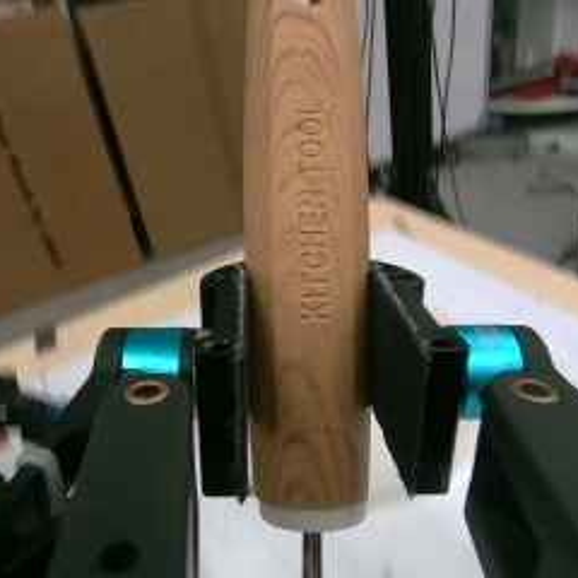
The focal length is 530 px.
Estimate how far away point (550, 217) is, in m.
1.871
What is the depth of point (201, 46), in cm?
183.0
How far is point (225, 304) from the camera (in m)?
0.076
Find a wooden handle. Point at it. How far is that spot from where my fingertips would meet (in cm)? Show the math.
Where the fingertips would meet: pixel (294, 319), depth ≈ 11.2 cm
Wooden handle: pixel (307, 249), depth ≈ 8.2 cm
Forward = object depth - fingertip depth = 8.2 - 11.2 = -3.0 cm
Right of the fingertips ≈ 0.0 cm
Down from the fingertips ≈ -1.3 cm
Straight-line distance = √(forward² + right² + down²) = √((-3.0)² + 0.0² + (-1.3)²) = 3.3 cm
